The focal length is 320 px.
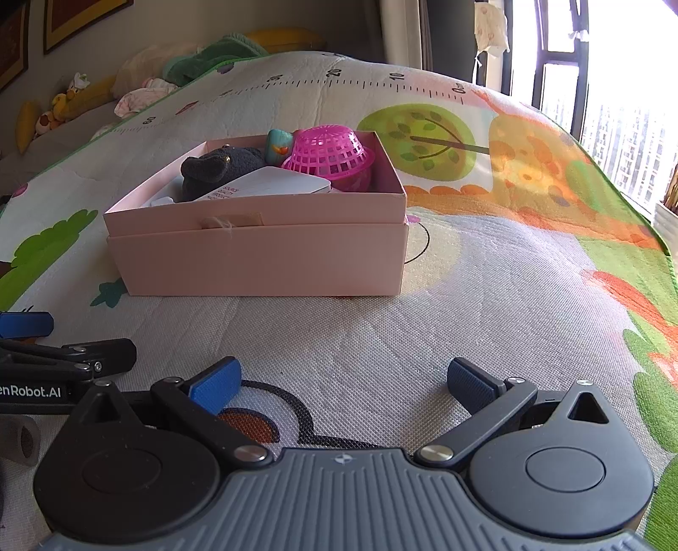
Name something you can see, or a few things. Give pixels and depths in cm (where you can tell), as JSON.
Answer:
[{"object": "teal toy", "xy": [279, 144], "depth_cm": 28.3}, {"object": "small grey roll", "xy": [21, 441]}, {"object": "bright window", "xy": [615, 106]}, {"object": "pink cardboard box", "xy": [263, 263], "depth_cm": 18.4}, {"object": "dark plush toy", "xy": [216, 170], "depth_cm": 21.9}, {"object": "upturned pink plastic basket", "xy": [329, 151], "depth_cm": 24.0}]

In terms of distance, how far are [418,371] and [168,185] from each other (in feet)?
0.817

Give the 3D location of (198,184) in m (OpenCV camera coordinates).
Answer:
(-0.120, -0.085, 0.233)

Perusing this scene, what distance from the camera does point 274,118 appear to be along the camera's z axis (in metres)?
0.391

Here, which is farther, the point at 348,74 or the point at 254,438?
the point at 348,74

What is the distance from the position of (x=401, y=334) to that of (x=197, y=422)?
12.9cm

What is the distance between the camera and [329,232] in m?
0.172

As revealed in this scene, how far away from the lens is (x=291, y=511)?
4.2 cm

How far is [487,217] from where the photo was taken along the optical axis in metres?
0.308

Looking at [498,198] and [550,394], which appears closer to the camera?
[550,394]

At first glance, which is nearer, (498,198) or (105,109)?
(498,198)

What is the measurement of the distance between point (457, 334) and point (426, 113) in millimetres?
345

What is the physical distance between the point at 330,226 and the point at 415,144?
26.5 centimetres

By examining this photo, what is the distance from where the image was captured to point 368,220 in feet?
0.556

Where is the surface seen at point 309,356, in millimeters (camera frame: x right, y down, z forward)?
(-18, 37, 164)

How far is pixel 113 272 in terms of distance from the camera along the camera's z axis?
0.227 m

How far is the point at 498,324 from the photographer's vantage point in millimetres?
178

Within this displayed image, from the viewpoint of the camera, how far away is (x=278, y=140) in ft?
0.929
